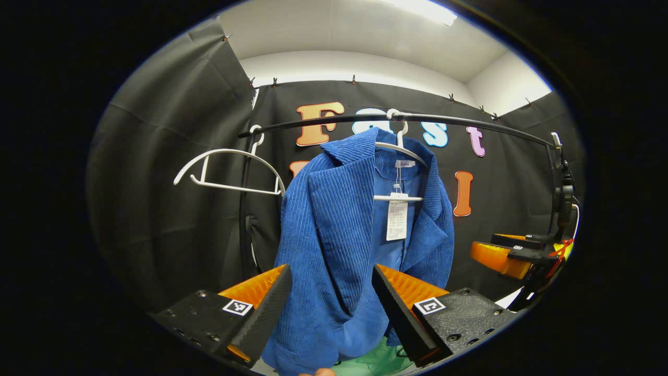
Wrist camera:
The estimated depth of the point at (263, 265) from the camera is 792 millimetres.
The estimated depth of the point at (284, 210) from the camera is 167 millimetres.
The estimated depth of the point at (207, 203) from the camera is 539 millimetres.
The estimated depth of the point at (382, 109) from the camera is 850 millimetres.
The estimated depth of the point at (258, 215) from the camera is 807 millimetres.
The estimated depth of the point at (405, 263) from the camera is 258 millimetres.
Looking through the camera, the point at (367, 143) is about 198 millimetres away.
